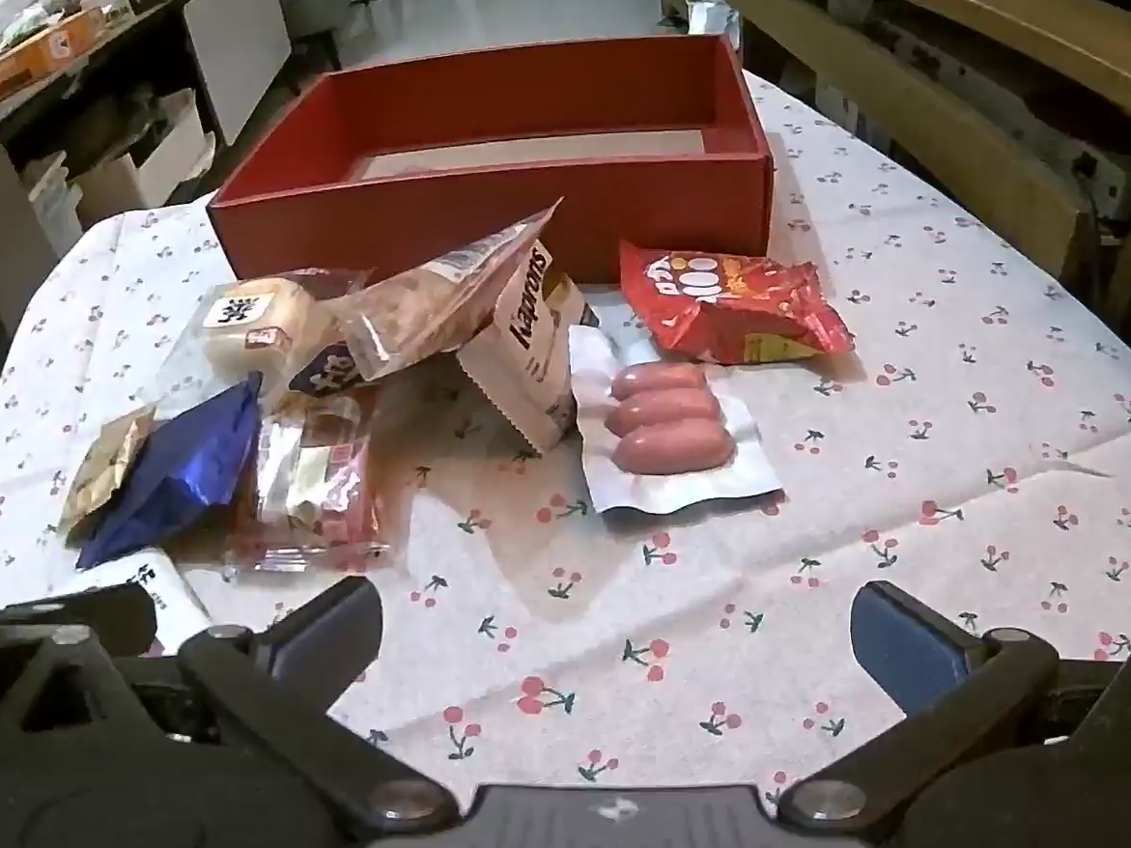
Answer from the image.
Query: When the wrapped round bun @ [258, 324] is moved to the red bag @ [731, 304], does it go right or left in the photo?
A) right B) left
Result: A
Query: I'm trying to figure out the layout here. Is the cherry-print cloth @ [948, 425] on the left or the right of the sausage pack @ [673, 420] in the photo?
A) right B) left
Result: A
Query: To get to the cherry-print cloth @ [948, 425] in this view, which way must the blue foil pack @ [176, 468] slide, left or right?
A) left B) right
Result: B
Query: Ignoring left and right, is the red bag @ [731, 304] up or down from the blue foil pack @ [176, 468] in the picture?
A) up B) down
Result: A
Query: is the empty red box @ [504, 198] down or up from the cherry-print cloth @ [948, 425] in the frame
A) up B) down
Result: A
